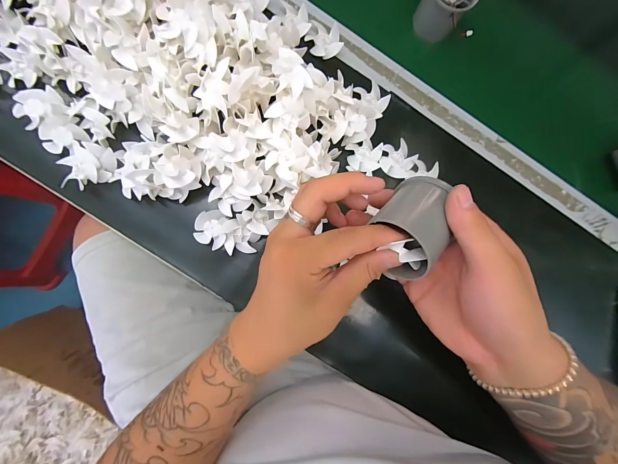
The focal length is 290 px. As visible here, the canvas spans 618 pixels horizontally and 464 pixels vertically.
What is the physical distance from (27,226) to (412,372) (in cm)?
144.5

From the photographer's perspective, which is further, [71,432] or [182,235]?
[71,432]

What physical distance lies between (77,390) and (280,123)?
2.228 feet

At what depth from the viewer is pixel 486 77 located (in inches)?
21.36

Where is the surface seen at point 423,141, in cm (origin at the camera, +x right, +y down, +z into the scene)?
(13.6, -10.7, 34.8)

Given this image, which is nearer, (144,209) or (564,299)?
(144,209)

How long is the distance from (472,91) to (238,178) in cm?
52.5

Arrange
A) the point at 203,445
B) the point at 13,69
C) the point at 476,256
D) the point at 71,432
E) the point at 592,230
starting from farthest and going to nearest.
1. the point at 71,432
2. the point at 592,230
3. the point at 13,69
4. the point at 203,445
5. the point at 476,256

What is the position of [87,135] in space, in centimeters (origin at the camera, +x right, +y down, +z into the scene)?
(-22.9, -10.0, 30.4)

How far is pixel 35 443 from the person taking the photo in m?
0.73

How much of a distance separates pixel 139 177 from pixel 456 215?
0.28m

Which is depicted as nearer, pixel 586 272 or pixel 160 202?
pixel 160 202

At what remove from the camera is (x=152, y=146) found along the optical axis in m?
0.29

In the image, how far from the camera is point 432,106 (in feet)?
1.16

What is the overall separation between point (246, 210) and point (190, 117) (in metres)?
0.10

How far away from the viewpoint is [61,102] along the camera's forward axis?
29.7 cm

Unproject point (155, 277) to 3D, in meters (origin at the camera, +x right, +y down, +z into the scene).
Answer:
(-0.223, 0.066, 0.430)

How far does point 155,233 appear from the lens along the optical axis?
1.024 ft

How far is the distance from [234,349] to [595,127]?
59.0cm

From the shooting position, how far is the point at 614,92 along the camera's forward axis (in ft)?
1.47

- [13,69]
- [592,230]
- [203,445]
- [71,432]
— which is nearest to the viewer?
[203,445]

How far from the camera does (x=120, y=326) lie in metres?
0.41

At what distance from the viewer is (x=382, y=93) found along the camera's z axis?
34.2 cm
